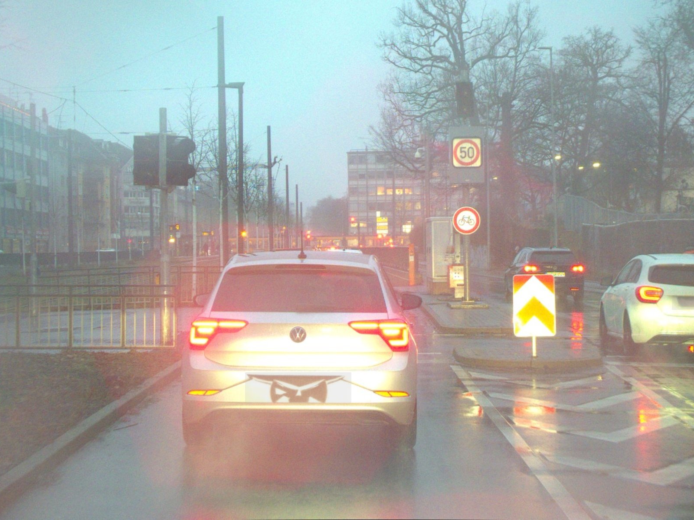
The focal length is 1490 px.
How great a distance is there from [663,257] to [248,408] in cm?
943

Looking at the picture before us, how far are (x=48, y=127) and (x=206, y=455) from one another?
22907 mm

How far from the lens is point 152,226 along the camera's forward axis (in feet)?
32.2

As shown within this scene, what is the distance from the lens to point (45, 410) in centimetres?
1252

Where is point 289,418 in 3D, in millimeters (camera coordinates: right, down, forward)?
(-385, 1044, 9871)

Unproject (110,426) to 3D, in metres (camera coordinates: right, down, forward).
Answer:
(-1.83, 1.28, 11.54)

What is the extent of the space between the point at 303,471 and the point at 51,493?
1.77m

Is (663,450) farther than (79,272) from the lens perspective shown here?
No

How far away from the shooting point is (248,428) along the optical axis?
9828 millimetres

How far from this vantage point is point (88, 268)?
112 feet

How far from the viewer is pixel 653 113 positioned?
18.0 meters

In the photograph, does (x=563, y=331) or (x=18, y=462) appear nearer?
(x=18, y=462)

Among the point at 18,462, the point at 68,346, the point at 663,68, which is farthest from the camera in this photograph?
the point at 68,346

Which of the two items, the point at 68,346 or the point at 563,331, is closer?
the point at 563,331

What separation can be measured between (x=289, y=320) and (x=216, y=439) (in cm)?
92

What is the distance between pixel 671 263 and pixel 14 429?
11029 millimetres

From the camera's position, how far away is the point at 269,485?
975 cm

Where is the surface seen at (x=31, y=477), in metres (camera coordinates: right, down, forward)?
(-1.89, 1.30, 8.94)

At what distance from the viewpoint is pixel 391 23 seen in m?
31.8

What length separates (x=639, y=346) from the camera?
59.4 feet

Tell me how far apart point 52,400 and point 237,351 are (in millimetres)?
3893

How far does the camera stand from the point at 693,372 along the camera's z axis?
59.0 ft

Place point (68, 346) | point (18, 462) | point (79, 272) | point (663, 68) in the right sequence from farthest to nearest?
point (79, 272) → point (68, 346) → point (663, 68) → point (18, 462)
